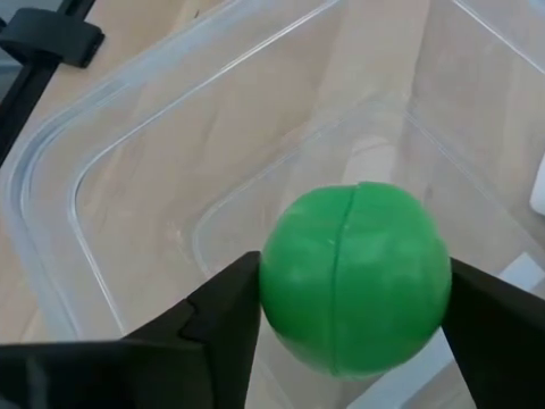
[request] The round green fruit near (353, 278) width (centimetres)? Round it.
[reply] 5 centimeters
